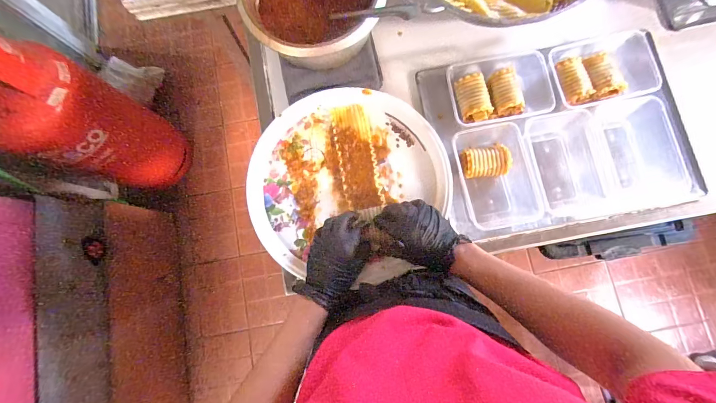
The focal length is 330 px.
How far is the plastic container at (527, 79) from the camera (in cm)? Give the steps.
Opposite edges: (450, 96), (550, 79)
Physical size ≈ 18.6 cm
Apparent size = sqrt((550 - 450)^2 + (96 - 79)^2) = 101 px
Depth = focal length * physical size / apparent size = 330 * 18.6 / 101 = 60.8 cm
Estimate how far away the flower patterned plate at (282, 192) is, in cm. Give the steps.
Opposite edges: (246, 185), (452, 185)
Physical size ≈ 37.1 cm
Apparent size = 452 - 246 = 206 px
Depth = focal length * physical size / apparent size = 330 * 37.1 / 206 = 59.4 cm
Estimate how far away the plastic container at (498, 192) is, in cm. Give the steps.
Opposite edges: (486, 125), (510, 227)
Physical size ≈ 18.6 cm
Apparent size = sqrt((510 - 486)^2 + (227 - 125)^2) = 105 px
Depth = focal length * physical size / apparent size = 330 * 18.6 / 105 = 58.5 cm
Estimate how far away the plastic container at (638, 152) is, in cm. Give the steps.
Opposite edges: (628, 99), (657, 206)
Physical size ≈ 19.5 cm
Apparent size = sqrt((657 - 628)^2 + (206 - 99)^2) = 111 px
Depth = focal length * physical size / apparent size = 330 * 19.5 / 111 = 58.0 cm
